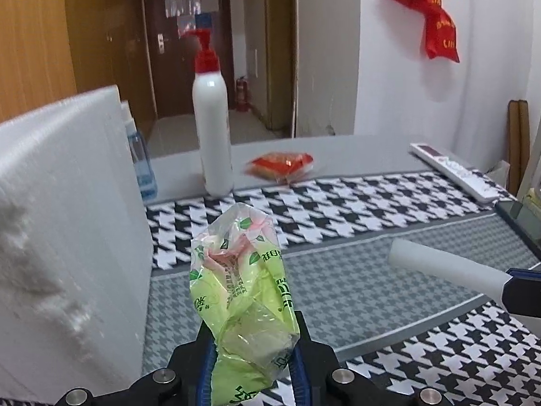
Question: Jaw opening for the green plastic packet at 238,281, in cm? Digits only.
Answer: 3.6

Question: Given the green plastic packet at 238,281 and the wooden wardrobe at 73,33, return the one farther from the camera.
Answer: wooden wardrobe

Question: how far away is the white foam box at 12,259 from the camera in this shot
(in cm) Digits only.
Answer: 7.6

